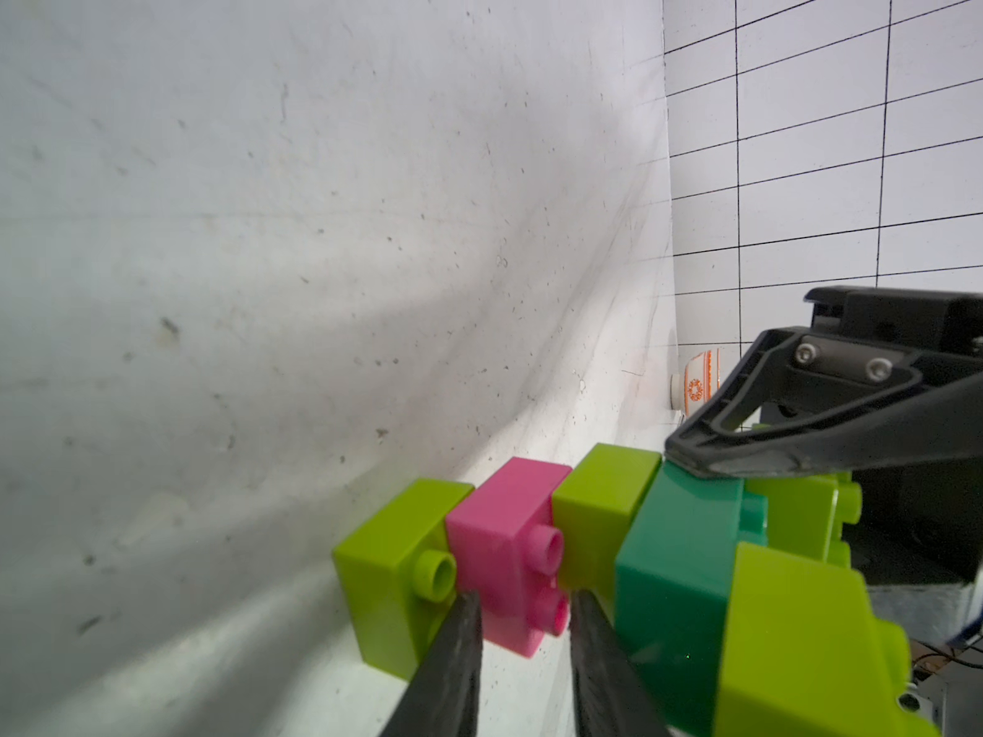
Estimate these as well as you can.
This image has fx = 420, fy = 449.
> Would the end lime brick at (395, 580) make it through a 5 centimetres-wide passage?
yes
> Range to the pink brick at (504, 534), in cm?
I'd say 9 centimetres.
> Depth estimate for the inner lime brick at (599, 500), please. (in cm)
10 centimetres.
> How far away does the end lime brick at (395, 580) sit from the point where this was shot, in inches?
Estimated at 3 inches.
